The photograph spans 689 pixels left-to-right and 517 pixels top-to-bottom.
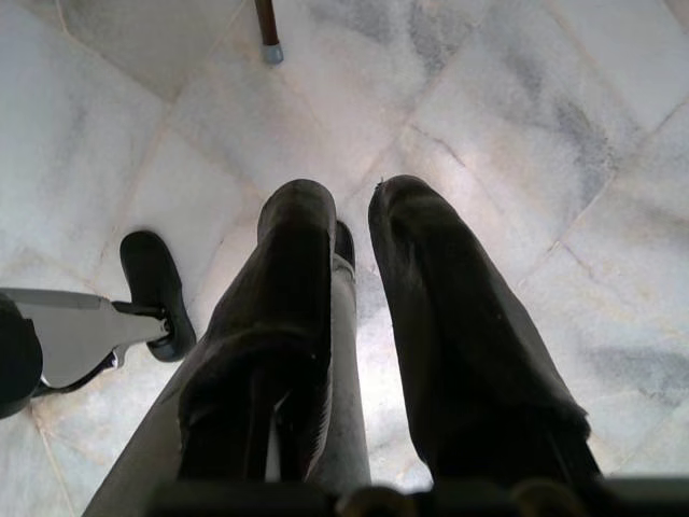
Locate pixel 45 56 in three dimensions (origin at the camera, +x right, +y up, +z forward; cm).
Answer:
(-40.7, 26.7, 59.0)

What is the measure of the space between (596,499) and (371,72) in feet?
1.977

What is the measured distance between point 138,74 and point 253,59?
16.1cm

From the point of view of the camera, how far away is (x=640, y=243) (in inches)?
24.59

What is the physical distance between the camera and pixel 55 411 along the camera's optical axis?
2.143ft

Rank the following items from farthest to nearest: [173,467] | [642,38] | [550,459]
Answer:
[642,38] → [173,467] → [550,459]

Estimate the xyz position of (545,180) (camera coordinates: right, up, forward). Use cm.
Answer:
(29.0, 10.2, 61.3)

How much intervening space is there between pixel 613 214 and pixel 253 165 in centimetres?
52.3

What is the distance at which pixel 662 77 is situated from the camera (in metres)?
0.595

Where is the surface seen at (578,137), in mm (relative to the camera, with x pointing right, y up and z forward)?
(335, 161, 605)

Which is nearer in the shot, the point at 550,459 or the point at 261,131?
the point at 550,459

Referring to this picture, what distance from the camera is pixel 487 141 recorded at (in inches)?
23.85

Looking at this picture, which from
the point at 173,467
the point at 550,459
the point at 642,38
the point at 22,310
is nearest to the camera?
the point at 550,459

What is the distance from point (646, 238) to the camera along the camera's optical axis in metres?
0.624

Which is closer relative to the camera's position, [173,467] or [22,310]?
[173,467]

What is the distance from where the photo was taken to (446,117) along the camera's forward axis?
60.2cm

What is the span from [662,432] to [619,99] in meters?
0.512

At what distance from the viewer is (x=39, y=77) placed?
593 mm

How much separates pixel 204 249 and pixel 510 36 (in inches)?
20.58

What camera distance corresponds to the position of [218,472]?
73mm

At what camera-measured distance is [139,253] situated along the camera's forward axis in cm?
60.2

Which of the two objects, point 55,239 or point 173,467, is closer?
point 173,467

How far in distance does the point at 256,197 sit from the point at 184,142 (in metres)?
0.125
